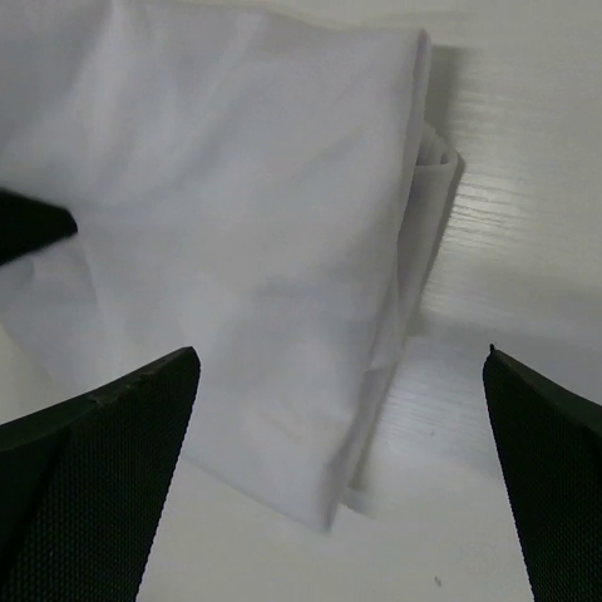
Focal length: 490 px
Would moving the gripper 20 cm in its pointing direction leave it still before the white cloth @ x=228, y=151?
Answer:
nope
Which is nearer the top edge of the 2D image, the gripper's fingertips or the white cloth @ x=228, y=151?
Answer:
the white cloth @ x=228, y=151
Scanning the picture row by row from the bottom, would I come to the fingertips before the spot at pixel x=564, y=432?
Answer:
nope
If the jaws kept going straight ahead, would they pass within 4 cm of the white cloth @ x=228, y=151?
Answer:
nope
